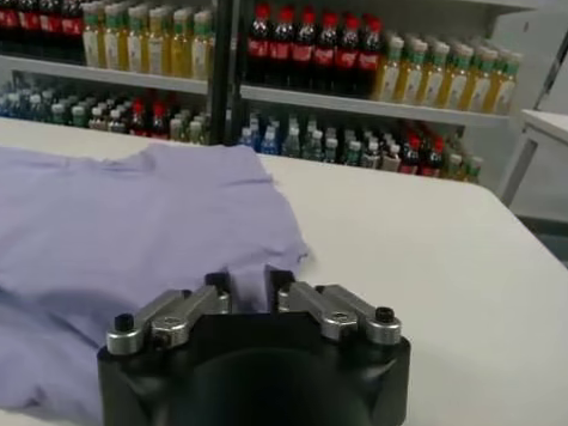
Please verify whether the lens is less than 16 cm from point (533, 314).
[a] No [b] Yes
a

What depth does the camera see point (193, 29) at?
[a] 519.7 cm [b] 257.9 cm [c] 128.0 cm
c

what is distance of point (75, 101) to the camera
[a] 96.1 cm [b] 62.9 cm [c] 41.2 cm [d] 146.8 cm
d

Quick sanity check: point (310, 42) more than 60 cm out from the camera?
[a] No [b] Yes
b

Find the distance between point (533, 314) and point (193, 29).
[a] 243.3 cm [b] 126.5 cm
b

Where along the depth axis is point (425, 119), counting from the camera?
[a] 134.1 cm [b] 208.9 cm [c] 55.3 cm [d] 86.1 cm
a

